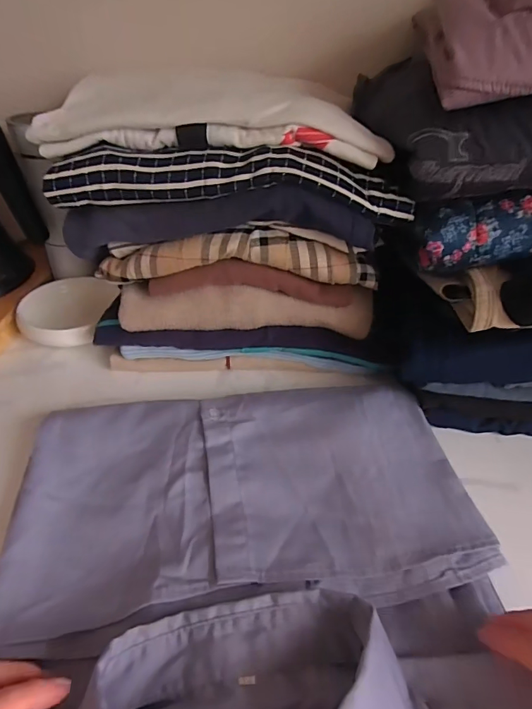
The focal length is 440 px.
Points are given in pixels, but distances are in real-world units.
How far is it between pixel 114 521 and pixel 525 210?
1.256 ft

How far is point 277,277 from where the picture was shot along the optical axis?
1.315ft

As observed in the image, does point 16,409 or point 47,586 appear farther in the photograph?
point 16,409

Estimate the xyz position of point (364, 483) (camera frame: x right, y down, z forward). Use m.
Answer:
(0.078, 0.102, 0.345)

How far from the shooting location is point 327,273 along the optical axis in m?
0.393

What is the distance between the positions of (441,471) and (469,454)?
5.5cm

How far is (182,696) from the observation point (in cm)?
23.7

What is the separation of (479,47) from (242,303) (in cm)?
25.7

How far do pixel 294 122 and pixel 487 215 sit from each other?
16.5cm

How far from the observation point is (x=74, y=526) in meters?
0.315

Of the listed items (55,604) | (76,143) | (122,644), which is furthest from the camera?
(76,143)

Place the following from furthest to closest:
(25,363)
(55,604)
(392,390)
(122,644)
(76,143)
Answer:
(25,363) > (392,390) > (76,143) > (55,604) > (122,644)

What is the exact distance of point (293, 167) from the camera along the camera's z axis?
338 millimetres

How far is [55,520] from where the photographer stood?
316 millimetres

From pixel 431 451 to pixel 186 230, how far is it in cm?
28.3

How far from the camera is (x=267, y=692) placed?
230 mm

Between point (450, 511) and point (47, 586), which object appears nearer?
point (47, 586)

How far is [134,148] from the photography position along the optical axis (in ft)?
1.200

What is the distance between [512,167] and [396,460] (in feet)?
0.769

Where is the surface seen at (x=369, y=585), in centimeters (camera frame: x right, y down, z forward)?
(6.8, 15.2, 28.8)

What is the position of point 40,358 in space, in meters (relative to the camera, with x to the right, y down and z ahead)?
(-0.250, 0.005, 0.486)

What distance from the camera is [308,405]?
0.402 metres

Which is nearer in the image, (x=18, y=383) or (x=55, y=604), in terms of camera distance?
(x=55, y=604)
